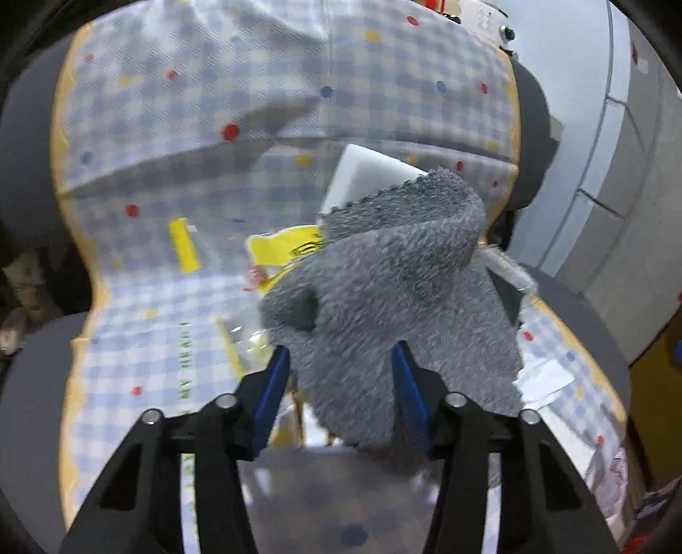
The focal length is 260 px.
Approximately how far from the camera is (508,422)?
2.60 inches

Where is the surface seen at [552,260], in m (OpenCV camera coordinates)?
(0.540, -0.067, 0.505)

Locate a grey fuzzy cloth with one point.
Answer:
(383, 298)

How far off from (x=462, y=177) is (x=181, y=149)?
1.023 feet

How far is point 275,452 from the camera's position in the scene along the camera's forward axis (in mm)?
130

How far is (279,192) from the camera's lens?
0.778 ft

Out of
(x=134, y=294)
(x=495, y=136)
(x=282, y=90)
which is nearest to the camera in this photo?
(x=282, y=90)

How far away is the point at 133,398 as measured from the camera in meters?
0.14

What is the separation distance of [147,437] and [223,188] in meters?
0.22

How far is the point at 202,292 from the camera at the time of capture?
233mm

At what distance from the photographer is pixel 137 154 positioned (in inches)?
6.38

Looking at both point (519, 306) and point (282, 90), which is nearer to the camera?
point (282, 90)

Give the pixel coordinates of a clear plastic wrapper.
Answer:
(247, 345)

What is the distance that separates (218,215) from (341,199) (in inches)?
4.92

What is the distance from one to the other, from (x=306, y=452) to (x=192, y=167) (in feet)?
0.80

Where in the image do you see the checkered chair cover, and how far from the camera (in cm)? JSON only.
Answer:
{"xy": [162, 298], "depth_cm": 21.9}

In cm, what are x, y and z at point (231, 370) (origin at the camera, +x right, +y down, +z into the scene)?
(-7.8, 6.0, 17.1)

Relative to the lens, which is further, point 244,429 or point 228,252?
point 228,252

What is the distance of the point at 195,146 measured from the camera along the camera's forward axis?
0.596ft

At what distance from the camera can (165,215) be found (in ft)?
0.70
